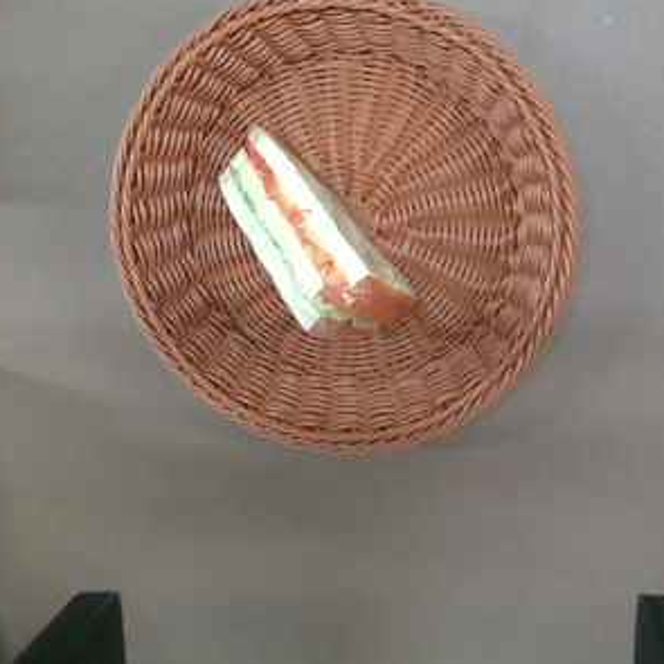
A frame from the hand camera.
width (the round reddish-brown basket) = 11 inches.
